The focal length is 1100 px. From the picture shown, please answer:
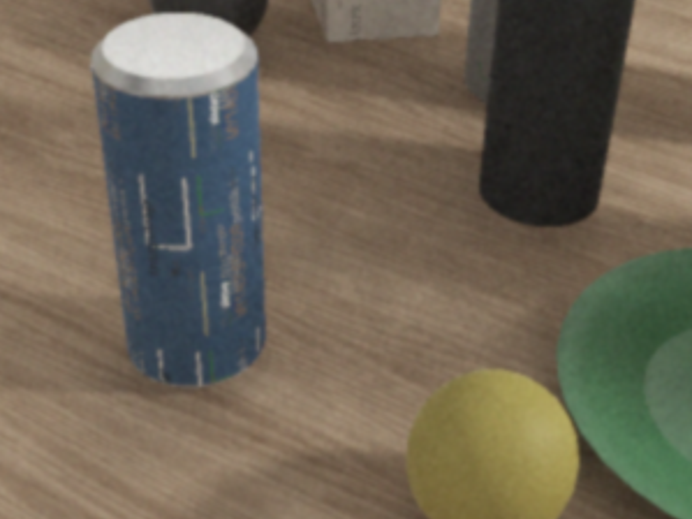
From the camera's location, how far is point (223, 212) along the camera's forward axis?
1.244 ft

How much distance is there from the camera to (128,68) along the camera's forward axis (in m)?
0.350

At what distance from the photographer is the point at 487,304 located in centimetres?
46.9

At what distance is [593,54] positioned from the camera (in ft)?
1.495

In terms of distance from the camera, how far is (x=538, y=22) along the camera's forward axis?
0.450 m

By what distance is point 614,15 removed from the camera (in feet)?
1.468

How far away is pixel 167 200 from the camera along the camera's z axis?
37.0cm

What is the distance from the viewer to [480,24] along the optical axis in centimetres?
57.1

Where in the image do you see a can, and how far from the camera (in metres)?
[183, 193], 0.369 metres
